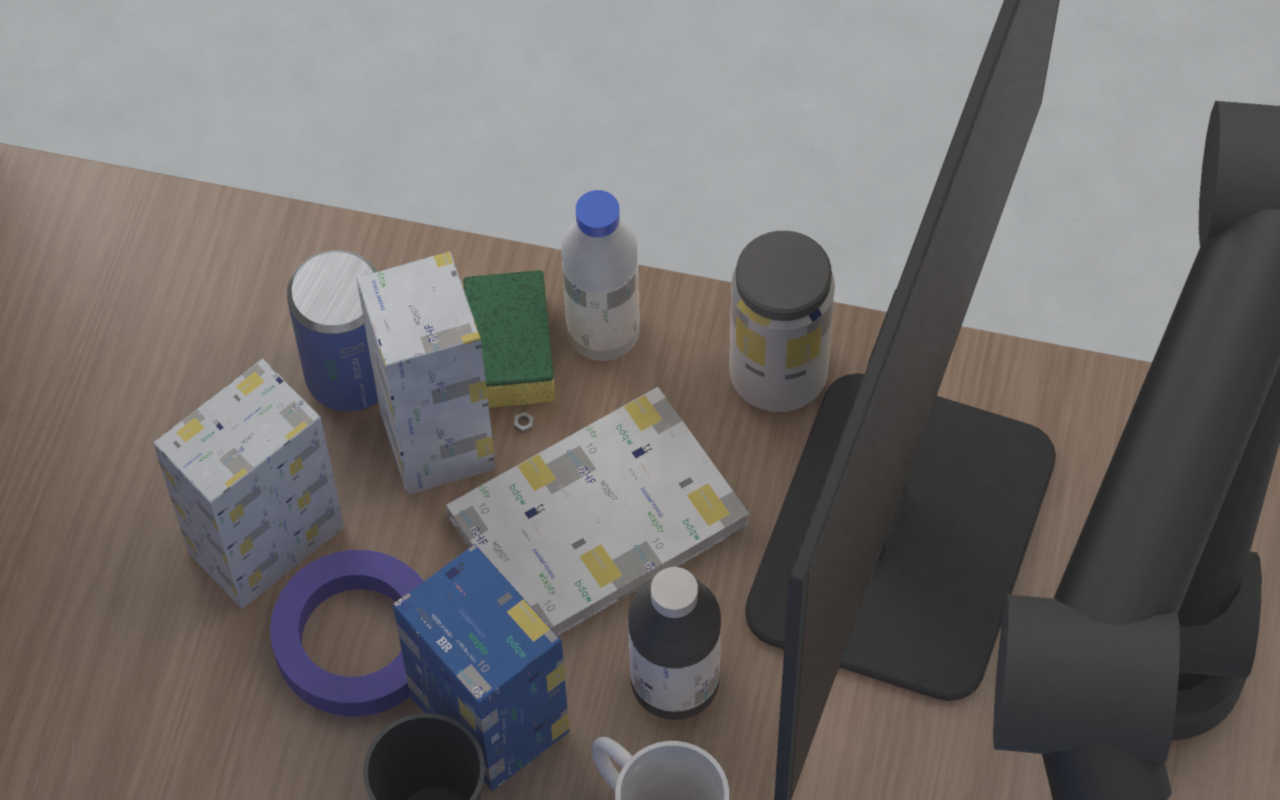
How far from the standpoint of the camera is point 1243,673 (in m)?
2.071

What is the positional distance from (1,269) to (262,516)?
347 millimetres

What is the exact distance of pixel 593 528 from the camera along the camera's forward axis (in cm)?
221.1

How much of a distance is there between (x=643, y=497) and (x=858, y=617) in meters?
0.172

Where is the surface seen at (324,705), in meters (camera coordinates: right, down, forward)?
(-0.213, 0.206, 2.159)

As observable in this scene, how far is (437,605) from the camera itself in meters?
2.038

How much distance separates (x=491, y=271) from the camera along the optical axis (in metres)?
2.332

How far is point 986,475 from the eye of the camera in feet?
7.338

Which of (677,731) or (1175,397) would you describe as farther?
(677,731)

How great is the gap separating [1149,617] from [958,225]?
1.044 ft

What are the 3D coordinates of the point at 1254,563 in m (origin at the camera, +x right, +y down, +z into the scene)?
(0.397, 0.106, 2.066)

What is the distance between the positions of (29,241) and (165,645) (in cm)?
34.7

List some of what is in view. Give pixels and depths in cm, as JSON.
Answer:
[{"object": "jar", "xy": [781, 321], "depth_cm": 216.1}, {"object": "sponge", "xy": [513, 336], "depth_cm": 226.2}]

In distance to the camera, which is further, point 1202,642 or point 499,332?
point 499,332

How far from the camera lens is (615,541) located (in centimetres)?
220.6

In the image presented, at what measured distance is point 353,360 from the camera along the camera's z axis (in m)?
2.210

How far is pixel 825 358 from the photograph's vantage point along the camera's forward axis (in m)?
2.237

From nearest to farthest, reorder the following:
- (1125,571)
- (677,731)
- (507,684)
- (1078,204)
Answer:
(1125,571)
(507,684)
(677,731)
(1078,204)
